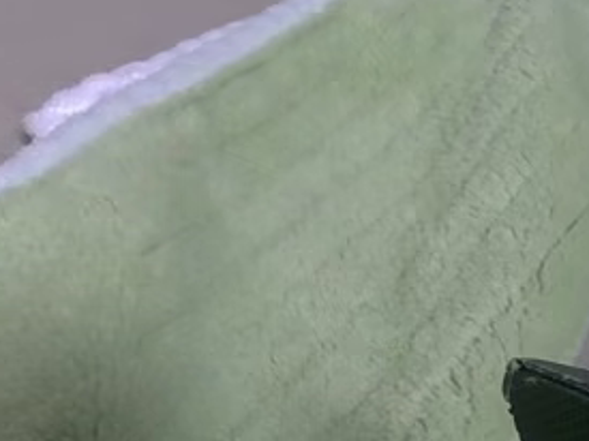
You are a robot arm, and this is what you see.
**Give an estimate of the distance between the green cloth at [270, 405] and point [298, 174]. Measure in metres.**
0.052

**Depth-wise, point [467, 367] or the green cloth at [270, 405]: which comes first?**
green cloth at [270, 405]

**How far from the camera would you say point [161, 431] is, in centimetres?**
11.9

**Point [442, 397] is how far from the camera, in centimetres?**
14.7

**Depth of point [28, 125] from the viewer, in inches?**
7.6

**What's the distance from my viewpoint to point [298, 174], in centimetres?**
16.7

